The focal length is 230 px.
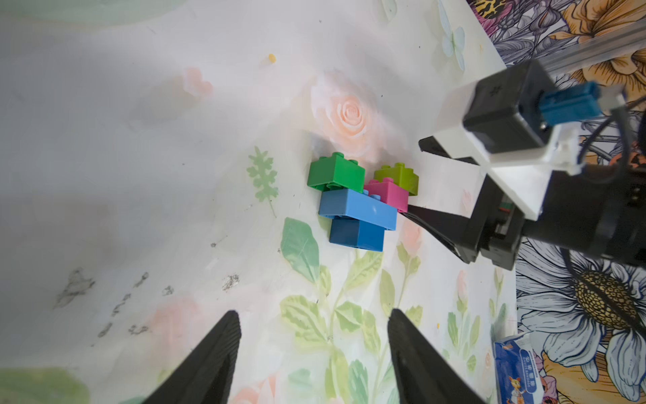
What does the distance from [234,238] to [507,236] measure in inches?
7.72

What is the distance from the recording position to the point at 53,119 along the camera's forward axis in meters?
0.103

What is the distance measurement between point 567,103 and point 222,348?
0.180 metres

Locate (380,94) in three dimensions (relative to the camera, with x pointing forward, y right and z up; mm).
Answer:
(257, 73, 107)

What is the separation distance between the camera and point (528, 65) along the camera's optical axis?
11.6 centimetres

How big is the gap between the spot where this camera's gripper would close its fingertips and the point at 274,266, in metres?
0.075

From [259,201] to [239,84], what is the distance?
0.077m

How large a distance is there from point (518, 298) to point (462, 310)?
0.385 m

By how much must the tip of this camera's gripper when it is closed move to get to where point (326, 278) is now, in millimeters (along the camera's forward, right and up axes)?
(97, 9, -16)

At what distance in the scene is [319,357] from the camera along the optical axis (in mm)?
183

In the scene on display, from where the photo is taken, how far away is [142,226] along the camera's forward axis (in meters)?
0.120

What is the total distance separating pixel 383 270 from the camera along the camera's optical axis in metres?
0.240

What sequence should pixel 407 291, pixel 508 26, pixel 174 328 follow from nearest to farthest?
pixel 174 328
pixel 407 291
pixel 508 26

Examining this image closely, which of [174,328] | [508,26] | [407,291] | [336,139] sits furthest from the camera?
[508,26]

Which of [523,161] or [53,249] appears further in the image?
[523,161]

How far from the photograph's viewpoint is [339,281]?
0.201 m

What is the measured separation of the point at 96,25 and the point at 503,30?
0.725 m

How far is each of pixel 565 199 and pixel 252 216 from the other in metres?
0.214

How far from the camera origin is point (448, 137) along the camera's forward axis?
0.143 meters

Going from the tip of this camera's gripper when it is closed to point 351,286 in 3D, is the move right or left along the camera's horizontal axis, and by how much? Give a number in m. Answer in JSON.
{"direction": "right", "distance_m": 0.032}

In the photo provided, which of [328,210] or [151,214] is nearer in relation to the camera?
[151,214]

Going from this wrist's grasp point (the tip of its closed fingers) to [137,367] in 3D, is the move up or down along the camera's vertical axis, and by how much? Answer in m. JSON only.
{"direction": "down", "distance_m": 0.032}

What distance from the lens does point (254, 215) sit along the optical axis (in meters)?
0.158

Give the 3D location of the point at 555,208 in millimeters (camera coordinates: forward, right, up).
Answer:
(157, 166, -9)

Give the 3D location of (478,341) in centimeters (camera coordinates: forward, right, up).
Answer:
(38.0, 27.4, -23.0)

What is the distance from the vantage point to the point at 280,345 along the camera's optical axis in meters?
0.163

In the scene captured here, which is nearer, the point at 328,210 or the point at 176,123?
the point at 176,123
